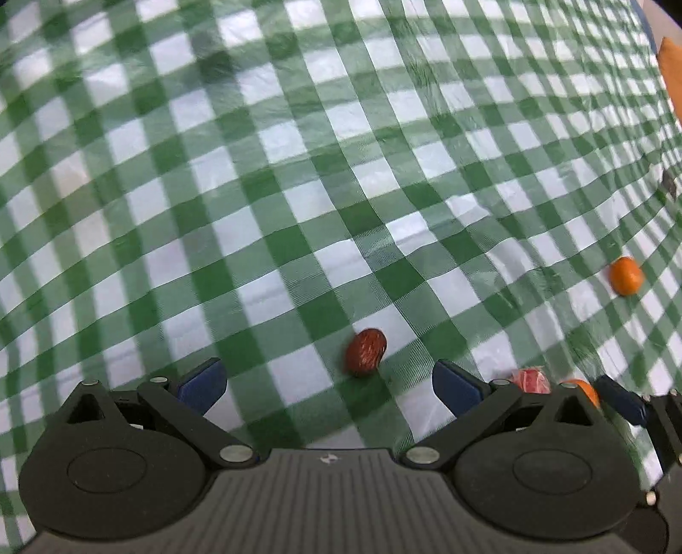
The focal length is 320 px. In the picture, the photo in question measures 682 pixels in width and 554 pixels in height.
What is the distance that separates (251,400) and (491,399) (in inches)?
5.68

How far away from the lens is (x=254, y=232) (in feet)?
0.764

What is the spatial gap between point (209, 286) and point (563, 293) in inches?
10.74

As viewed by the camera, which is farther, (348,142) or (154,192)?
(348,142)

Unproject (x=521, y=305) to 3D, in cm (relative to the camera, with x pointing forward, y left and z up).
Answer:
(20.3, -14.0, -1.7)

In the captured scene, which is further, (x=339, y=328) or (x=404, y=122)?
(x=404, y=122)

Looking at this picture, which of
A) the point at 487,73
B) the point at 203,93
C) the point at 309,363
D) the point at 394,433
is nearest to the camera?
the point at 394,433

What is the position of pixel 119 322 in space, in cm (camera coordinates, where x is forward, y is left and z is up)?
(20.5, 16.5, -3.1)

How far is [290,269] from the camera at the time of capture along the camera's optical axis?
0.223 m

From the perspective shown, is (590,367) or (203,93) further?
(203,93)

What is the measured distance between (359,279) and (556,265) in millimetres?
169

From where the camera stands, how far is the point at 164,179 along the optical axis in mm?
225

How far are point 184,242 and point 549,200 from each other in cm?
32.8

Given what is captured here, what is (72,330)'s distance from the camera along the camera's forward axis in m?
0.201

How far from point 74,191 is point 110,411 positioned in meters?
0.236

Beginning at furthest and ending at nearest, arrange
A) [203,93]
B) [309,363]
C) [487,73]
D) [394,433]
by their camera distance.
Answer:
[487,73]
[203,93]
[309,363]
[394,433]

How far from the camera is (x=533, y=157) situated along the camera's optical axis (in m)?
0.255

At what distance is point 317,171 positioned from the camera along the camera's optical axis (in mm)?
248

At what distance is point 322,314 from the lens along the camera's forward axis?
208 mm

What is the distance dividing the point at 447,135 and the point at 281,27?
0.595 ft

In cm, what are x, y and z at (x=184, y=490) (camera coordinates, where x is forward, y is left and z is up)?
(4.4, 2.7, -3.8)

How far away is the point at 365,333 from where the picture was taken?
0.626ft

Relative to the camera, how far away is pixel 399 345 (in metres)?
0.196
